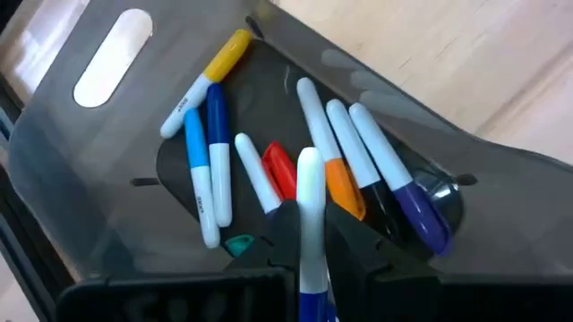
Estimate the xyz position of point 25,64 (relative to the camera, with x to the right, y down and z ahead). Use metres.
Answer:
(-0.232, -0.087, 0.253)

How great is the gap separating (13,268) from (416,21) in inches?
12.92

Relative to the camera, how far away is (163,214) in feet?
0.666

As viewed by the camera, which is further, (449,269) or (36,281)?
(36,281)

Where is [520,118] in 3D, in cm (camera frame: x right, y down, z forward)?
(11.9, -2.3, 14.7)

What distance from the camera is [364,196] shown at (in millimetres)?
153

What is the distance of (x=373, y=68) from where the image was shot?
0.554 ft

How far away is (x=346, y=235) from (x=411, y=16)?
0.479 ft

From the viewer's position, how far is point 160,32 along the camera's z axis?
21.4cm

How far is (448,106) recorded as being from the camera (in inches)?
6.17

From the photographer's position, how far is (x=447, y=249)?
146mm

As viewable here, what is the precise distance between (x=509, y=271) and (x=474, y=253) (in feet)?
0.057

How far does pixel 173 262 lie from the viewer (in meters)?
0.198

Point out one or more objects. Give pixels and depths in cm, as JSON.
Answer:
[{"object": "grey tray", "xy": [108, 134], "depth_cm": 22.2}, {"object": "marker", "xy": [311, 191], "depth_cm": 10.2}]

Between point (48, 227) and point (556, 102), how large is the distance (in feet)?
1.083

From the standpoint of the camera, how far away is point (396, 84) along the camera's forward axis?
165 millimetres

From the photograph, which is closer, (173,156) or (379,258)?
(379,258)

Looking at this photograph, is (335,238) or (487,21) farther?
(487,21)
